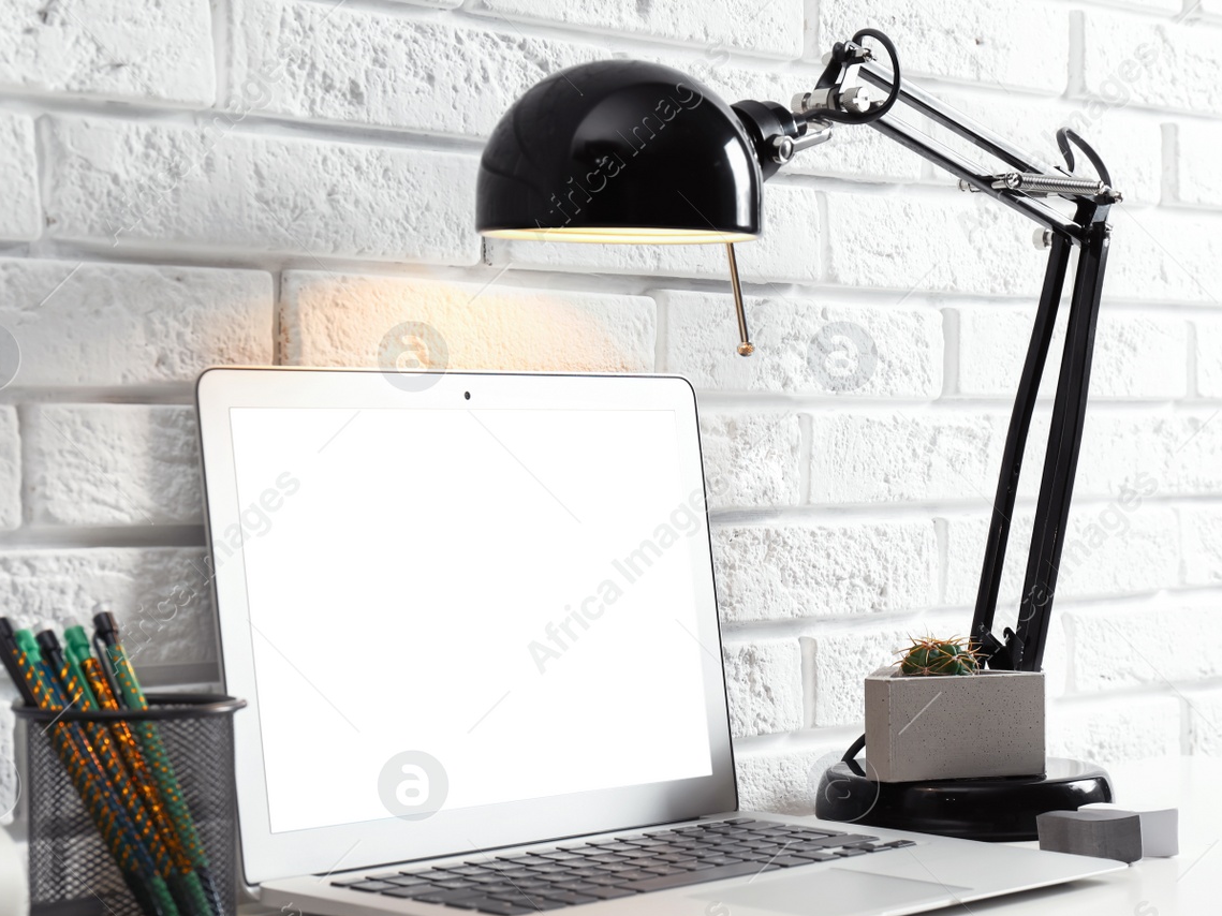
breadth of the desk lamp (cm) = 16.7
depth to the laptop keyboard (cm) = 107.1
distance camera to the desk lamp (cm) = 108.1
